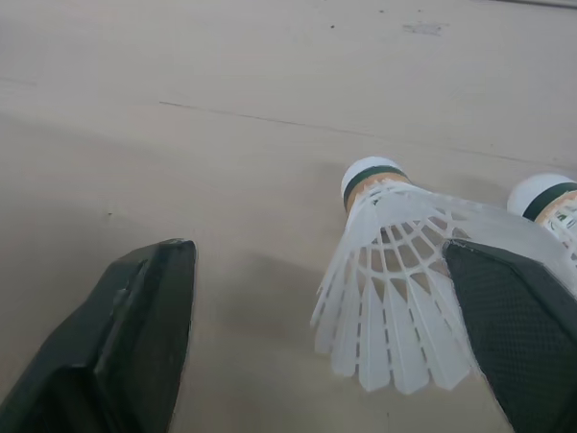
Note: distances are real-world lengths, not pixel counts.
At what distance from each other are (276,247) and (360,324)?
41mm

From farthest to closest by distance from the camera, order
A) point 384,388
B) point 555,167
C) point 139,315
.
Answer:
1. point 555,167
2. point 384,388
3. point 139,315

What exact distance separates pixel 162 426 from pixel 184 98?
17.6 cm

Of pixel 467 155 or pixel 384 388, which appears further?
pixel 467 155

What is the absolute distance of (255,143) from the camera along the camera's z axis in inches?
7.15

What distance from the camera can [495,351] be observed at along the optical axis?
0.251ft

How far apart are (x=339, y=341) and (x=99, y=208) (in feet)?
0.342

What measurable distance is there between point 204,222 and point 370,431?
0.294 feet

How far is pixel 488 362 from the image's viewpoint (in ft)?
0.262

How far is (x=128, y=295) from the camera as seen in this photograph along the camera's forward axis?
0.064m

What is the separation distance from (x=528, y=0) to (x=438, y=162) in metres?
0.271

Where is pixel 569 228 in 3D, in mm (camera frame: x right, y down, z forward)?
(98, 4, 130)

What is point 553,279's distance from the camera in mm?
71

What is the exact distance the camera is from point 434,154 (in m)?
0.183

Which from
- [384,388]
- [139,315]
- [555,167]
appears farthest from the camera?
[555,167]

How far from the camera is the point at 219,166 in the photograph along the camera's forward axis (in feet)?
0.550

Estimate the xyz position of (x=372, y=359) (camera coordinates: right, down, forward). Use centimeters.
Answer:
(2.5, 4.3, 11.1)

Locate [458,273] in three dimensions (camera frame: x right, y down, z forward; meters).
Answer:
(0.043, 0.014, 0.095)

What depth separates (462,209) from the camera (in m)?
0.119

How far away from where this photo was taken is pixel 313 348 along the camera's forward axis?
11.1 centimetres

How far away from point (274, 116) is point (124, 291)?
0.495 feet

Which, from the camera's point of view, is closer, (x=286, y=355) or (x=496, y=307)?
(x=496, y=307)

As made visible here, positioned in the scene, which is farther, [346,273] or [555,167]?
[555,167]
